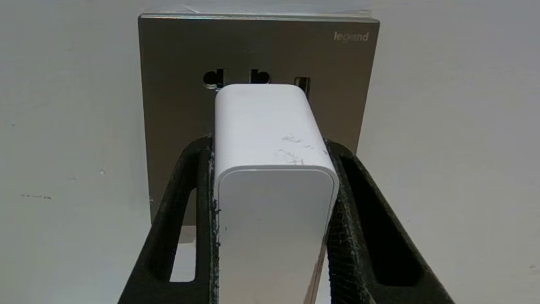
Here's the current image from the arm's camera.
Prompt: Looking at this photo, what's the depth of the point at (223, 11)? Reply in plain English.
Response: The distance between the lens and the point at (223, 11) is 16 cm.

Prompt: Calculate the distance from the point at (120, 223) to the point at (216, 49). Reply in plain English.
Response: The estimated distance from the point at (216, 49) to the point at (120, 223) is 9 cm.

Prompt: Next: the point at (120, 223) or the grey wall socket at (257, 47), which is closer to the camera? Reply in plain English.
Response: The point at (120, 223) and the grey wall socket at (257, 47) differ in depth, and the closer of them is the grey wall socket at (257, 47).

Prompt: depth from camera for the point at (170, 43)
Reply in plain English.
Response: The point at (170, 43) has a depth from the camera of 16 cm.

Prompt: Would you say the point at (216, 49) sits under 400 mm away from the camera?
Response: yes

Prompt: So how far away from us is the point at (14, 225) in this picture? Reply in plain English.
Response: The camera sees the point at (14, 225) at a depth of 19 cm.

